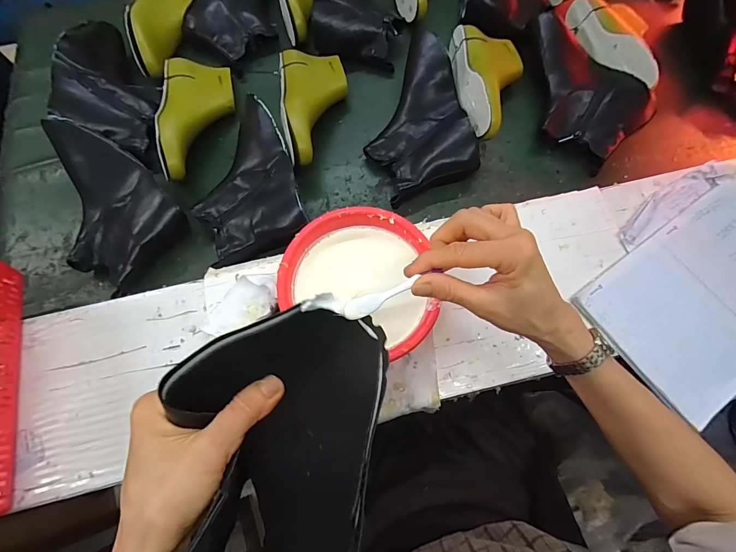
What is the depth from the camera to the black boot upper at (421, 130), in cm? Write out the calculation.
Opposite edges: (414, 33), (465, 178)
Actual size across the line of sight: about 25.3 cm
Size in pixels = sqrt((465 - 414)^2 + (178 - 33)^2) = 154 px
Focal length: about 350 px
Distance from the camera = focal length * actual size / size in pixels = 350 * 25.3 / 154 = 57.5 cm
